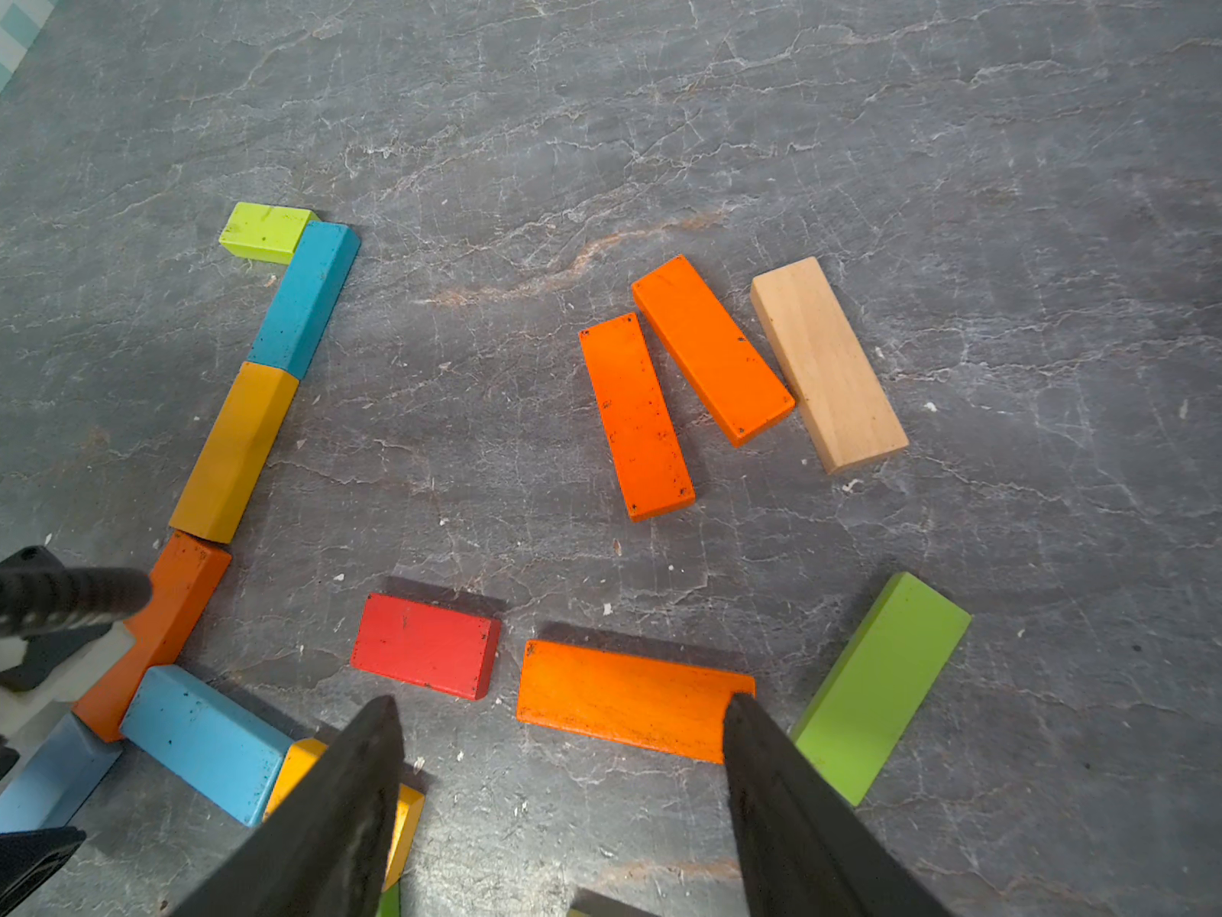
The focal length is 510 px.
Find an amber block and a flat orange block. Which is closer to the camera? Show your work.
Amber block: at (234, 452), depth ≈ 27.5 cm
Flat orange block: at (628, 710), depth ≈ 19.7 cm
Comparison: 19.7 < 27.5
Closer to the camera: flat orange block
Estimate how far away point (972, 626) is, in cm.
19.3
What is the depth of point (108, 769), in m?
0.25
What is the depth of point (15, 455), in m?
0.33
